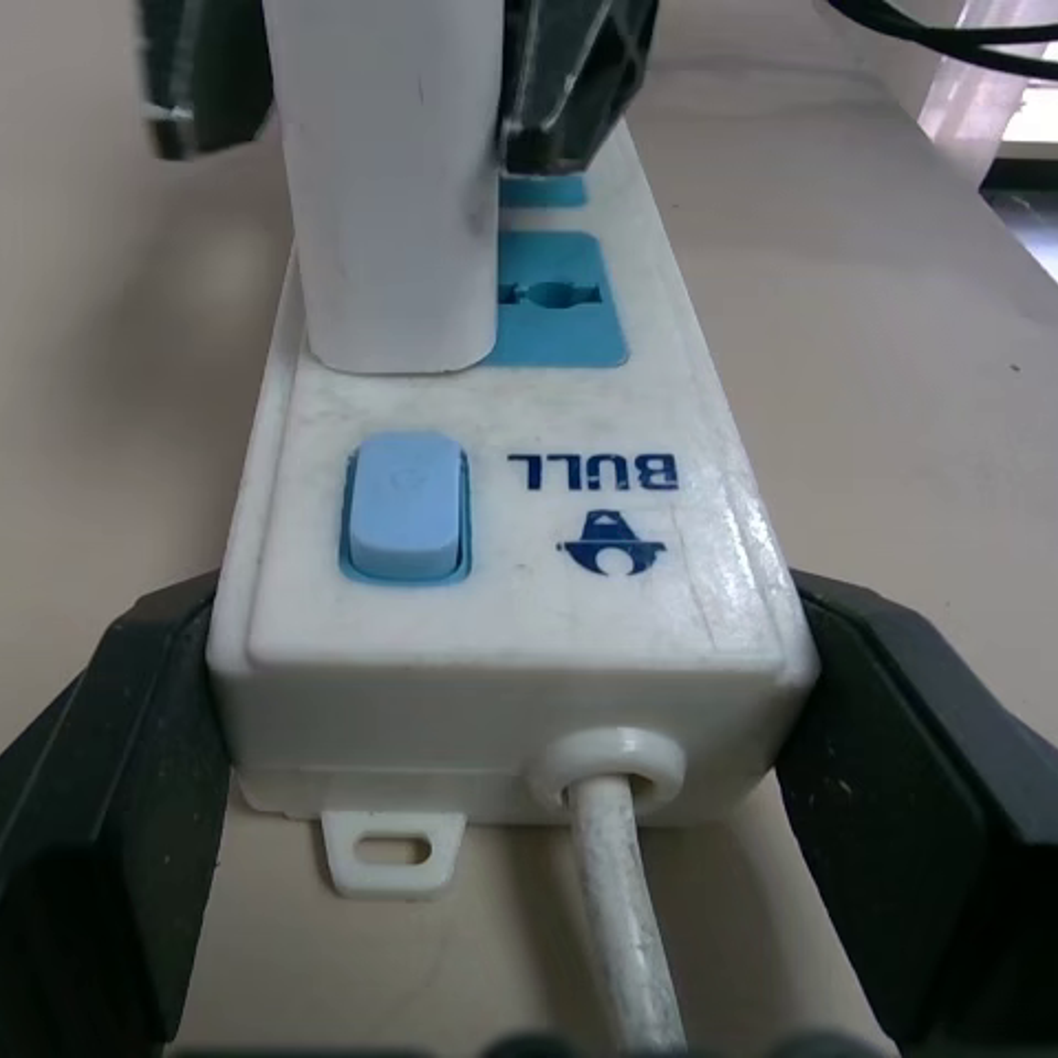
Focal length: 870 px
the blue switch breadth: 13 millimetres.
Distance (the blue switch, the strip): 11 millimetres.
